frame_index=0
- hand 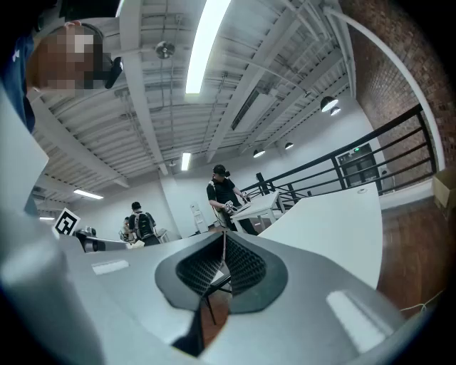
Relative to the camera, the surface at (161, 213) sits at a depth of 12.0 feet.
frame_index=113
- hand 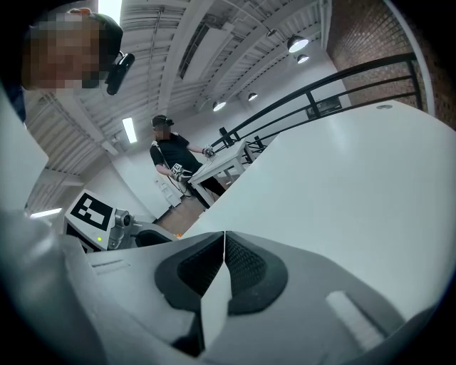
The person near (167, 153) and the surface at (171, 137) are 0.7 feet apart.
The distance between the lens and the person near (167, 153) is 3.5 feet.
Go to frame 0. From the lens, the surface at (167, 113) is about 6.0 feet away.
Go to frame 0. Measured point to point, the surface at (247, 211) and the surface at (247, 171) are 13.5 feet apart.
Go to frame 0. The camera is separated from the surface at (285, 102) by 8.8 feet.
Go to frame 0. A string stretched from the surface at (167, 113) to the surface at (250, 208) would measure 7.7 feet.
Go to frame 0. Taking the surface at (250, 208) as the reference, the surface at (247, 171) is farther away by 12.9 feet.
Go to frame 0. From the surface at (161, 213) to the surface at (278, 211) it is 13.2 feet.
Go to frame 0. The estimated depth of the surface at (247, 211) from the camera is 4.2 feet.
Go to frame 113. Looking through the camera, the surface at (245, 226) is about 0.5 feet away.
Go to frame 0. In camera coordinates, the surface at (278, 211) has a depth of 8.1 feet.
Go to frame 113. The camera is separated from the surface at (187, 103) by 11.9 feet.
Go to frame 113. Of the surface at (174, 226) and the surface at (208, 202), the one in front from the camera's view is the surface at (208, 202).
